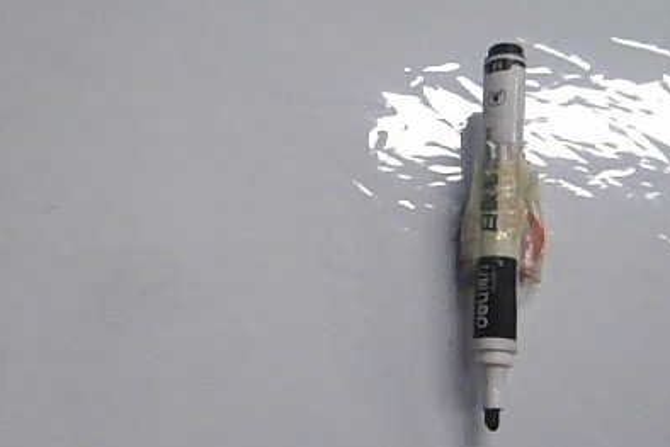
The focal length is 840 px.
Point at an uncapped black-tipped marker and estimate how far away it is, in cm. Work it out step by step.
Location: (493, 240)
Edge pixels: (492, 430), (497, 45)
Span in pixels = sqrt((497 - 492)^2 + (430 - 45)^2) = 385 px
Physical span: about 13.4 cm
Depth = focal length * physical span / span in pixels = 840 * 13.4 / 385 = 29.2 cm
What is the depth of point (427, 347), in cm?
29.6
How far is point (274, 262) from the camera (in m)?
0.304
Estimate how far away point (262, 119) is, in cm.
32.1
